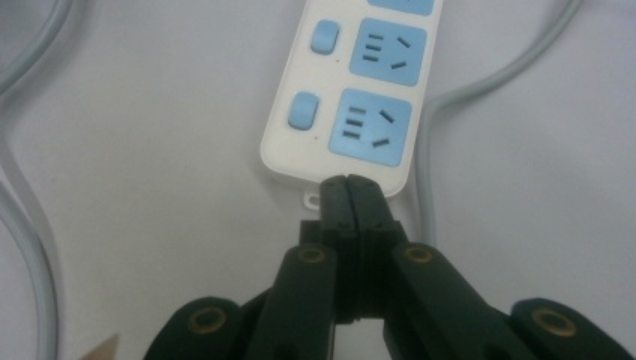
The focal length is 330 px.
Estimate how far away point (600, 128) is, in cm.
18.3
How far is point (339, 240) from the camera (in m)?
0.082
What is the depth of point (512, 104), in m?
0.187
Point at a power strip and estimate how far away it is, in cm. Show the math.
Position in the image: (341, 131)
Opposite edges: (281, 84), (421, 113)
Apparent size = sqrt((421 - 281)**2 + (113 - 84)**2) = 143 px
Real size ~ 7.0 cm
Depth = focal length * real size / apparent size = 330 * 7.0 / 143 = 16.2 cm
